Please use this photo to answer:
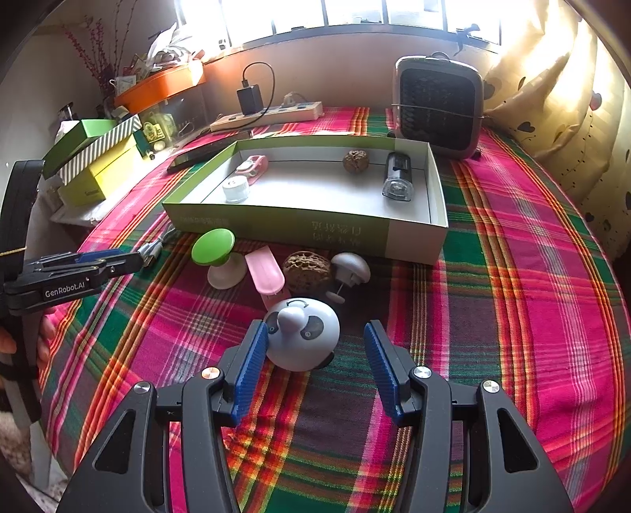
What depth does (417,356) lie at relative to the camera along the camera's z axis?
119mm

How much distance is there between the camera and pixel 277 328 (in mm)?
118

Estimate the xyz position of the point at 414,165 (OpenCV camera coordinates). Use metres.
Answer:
(0.112, -0.110, 0.237)

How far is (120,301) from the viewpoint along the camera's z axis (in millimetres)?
173

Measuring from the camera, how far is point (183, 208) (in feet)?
0.618

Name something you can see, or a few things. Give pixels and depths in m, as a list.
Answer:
- white mushroom hook (349,268): 0.138 m
- green-capped suction knob (215,243): 0.156 m
- grey panda-faced dome (304,343): 0.112 m
- pink clip (265,273): 0.142 m
- small heater (438,103): 0.212 m
- walnut (307,271): 0.136 m

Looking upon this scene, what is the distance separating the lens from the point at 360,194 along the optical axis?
0.717 ft

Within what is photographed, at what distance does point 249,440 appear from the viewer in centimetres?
9.9

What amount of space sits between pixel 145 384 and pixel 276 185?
22.7cm

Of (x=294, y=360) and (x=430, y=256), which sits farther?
(x=430, y=256)

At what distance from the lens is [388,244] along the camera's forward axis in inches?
6.02

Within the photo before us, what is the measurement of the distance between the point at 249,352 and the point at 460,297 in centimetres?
13.1

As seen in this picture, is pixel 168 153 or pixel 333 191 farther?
pixel 168 153

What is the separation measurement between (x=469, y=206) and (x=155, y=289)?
29.7cm

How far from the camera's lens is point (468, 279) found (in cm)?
14.4

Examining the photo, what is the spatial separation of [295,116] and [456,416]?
503 mm

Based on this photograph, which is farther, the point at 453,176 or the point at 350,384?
the point at 453,176

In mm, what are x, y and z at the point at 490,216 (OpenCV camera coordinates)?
(167, -46, 182)
